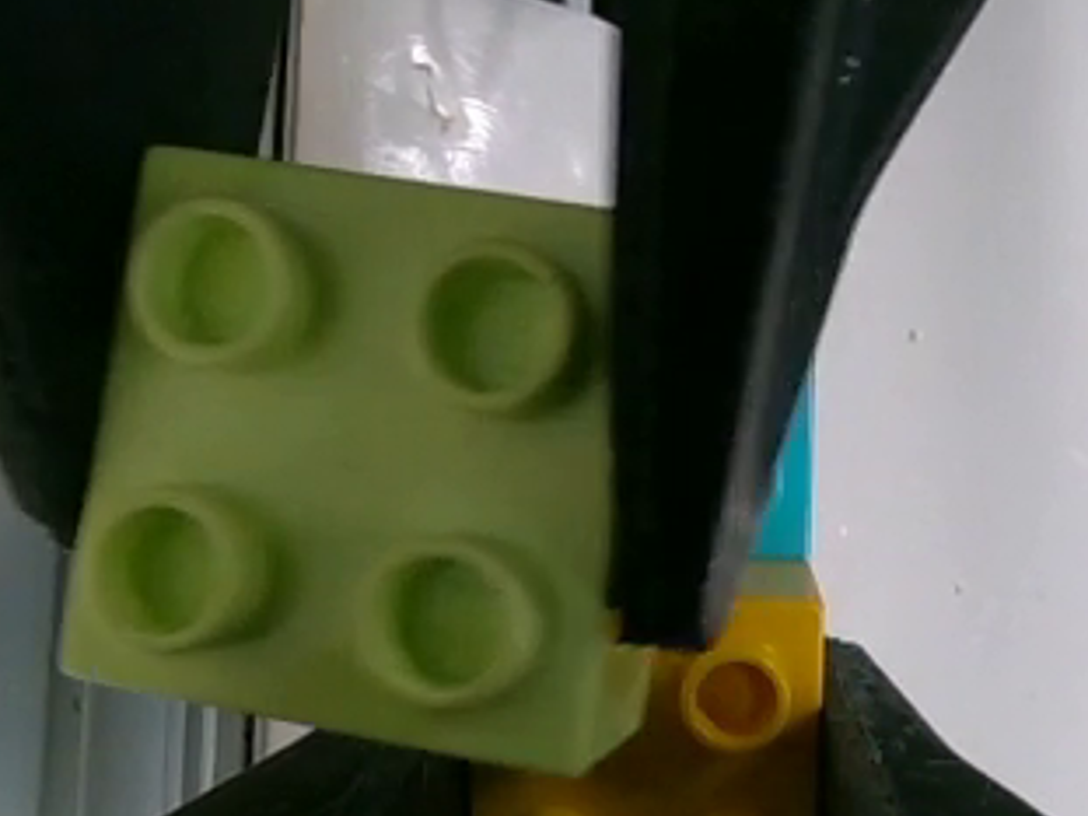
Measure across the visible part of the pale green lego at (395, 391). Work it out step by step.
Physical size ~ 3.1 cm
Edge pixels: (342, 730), (428, 187)
Apparent size = sqrt((428 - 342)**2 + (730 - 187)**2) = 550 px
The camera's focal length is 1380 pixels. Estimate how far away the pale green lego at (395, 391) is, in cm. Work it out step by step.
Distance from the camera = focal length * physical size / apparent size = 1380 * 3.1 / 550 = 7.8 cm
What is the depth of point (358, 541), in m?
0.077
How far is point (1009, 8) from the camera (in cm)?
54.6
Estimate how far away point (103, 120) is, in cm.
7.5
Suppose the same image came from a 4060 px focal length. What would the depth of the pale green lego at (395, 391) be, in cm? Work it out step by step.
Distance from the camera = focal length * physical size / apparent size = 4060 * 3.1 / 550 = 22.9 cm
